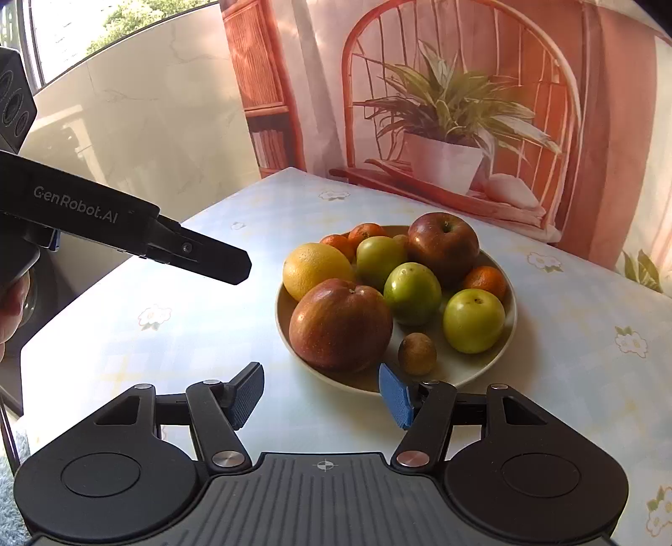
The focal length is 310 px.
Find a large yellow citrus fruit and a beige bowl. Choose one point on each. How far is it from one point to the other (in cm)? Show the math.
Large yellow citrus fruit: pixel (311, 264), depth: about 23.3 cm
Beige bowl: pixel (456, 368), depth: about 19.8 cm
Difference in the image plane: about 12.4 cm
Depth difference = 23.3 - 19.8 = 3.5 cm
Distance = sqrt(difference in the image plane^2 + depth difference^2) = sqrt(12.4^2 + 3.5^2) = 12.9 cm
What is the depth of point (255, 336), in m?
0.262
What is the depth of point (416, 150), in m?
0.465
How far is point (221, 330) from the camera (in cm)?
27.2
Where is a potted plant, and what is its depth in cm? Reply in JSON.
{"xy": [453, 116], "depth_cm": 37.8}
